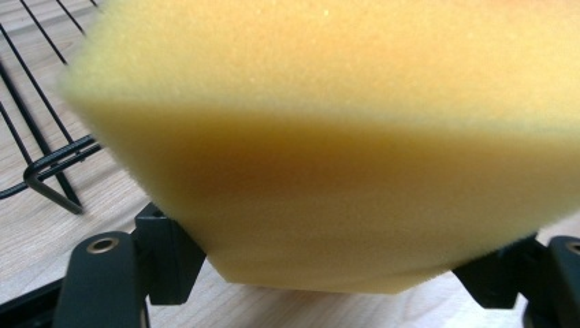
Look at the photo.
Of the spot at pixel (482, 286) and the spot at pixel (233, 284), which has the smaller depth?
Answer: The spot at pixel (482, 286), by the look of it.
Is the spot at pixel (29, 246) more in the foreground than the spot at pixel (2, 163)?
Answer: yes
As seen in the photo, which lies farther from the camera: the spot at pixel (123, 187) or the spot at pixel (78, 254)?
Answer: That would be the spot at pixel (123, 187).
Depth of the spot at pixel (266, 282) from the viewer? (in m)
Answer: 0.097 m.
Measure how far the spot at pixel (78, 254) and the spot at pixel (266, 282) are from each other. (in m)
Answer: 0.054 m
